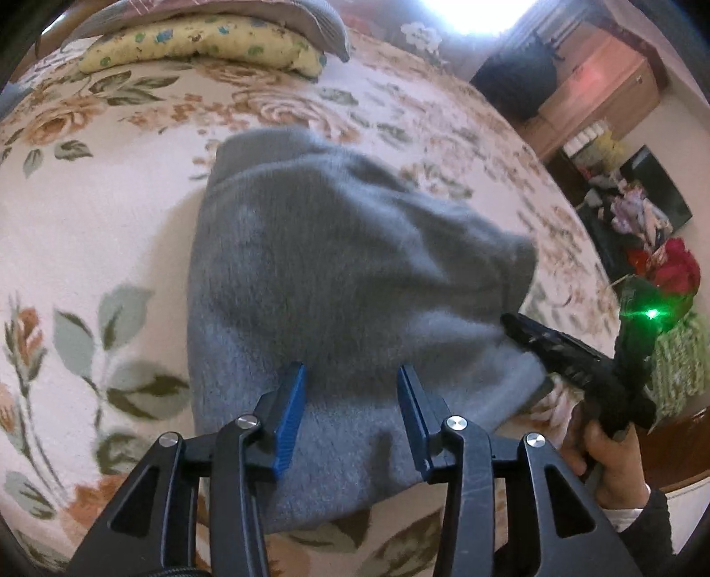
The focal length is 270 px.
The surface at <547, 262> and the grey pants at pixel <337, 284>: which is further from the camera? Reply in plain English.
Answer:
Of the surface at <547, 262> and the grey pants at pixel <337, 284>, the more distant from the viewpoint is the surface at <547, 262>.
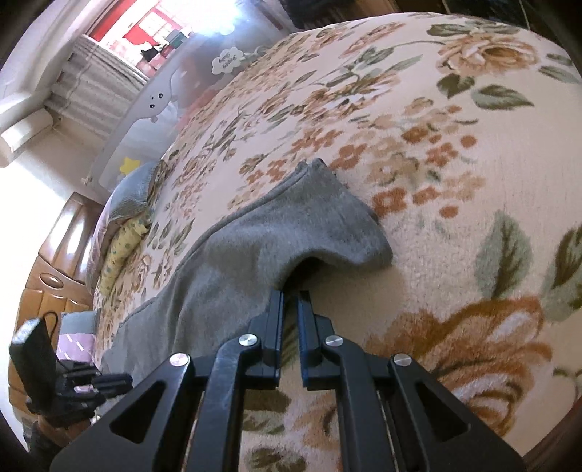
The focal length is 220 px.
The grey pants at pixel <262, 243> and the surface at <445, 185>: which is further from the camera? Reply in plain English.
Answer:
Of the grey pants at pixel <262, 243> and the surface at <445, 185>, the more distant from the viewpoint is the grey pants at pixel <262, 243>.
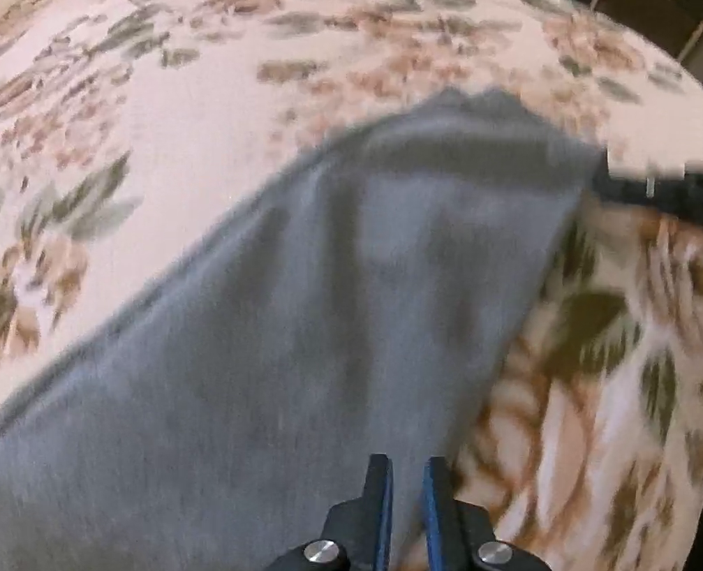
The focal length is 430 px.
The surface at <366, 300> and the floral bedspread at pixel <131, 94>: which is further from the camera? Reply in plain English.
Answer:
Of the surface at <366, 300> and the floral bedspread at pixel <131, 94>, the more distant from the viewpoint is the floral bedspread at pixel <131, 94>.
